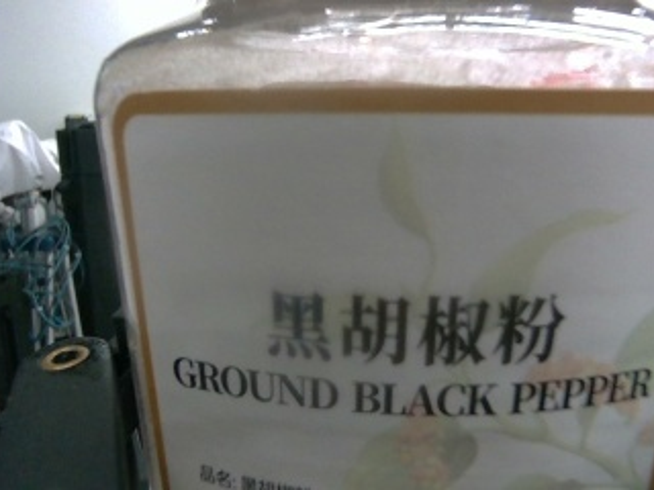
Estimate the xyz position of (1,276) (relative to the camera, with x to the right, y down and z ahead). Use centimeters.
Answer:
(-118.6, 11.6, 164.2)

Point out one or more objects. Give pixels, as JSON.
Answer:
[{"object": "glossy paper label", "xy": [419, 297]}]

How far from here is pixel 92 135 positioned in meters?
2.118

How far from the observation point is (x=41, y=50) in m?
2.800

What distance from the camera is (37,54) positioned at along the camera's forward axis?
9.166ft

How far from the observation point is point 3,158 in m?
2.252

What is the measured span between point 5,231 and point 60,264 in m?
0.284

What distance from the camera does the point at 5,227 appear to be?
1998 millimetres

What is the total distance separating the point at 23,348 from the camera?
1796mm

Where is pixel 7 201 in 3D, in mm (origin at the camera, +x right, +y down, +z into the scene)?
(-1489, -205, 2100)

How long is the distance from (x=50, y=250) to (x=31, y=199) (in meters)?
0.260

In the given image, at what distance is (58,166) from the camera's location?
234.6cm

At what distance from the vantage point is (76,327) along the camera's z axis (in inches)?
82.50

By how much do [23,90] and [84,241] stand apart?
1.382 metres

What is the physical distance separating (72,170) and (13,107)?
114.1 cm
